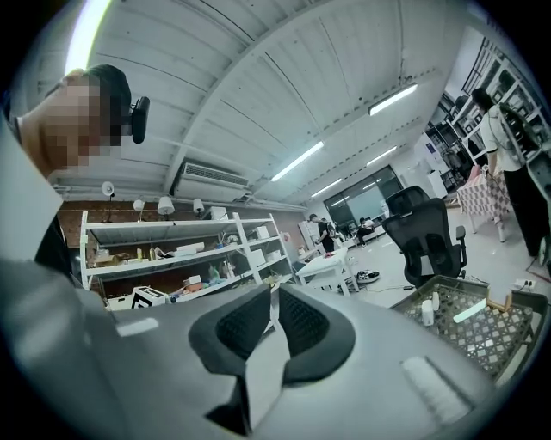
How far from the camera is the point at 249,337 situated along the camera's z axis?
0.070 m

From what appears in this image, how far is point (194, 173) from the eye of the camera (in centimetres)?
170.0

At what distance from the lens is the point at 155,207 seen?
1.673 m

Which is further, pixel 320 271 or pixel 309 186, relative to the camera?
pixel 309 186

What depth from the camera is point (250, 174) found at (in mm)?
2747

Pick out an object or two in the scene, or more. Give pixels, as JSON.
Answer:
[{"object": "white container", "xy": [425, 311]}]

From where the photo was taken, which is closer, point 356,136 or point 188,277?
point 188,277

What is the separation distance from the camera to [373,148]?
3198 millimetres

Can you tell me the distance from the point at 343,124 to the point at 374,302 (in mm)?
2962

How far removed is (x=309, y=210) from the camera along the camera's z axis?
541.1 centimetres

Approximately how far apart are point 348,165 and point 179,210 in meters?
4.657

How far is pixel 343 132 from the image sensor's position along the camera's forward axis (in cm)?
235.7

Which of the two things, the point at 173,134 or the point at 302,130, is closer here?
the point at 173,134

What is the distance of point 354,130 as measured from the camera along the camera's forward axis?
2.349 meters

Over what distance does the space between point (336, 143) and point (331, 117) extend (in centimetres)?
92.7

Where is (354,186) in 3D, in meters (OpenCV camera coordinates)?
(3.170, -1.299, 4.628)

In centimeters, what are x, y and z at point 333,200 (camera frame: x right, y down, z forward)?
(242.5, -77.3, 505.2)

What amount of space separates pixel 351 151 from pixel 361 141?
0.436 meters
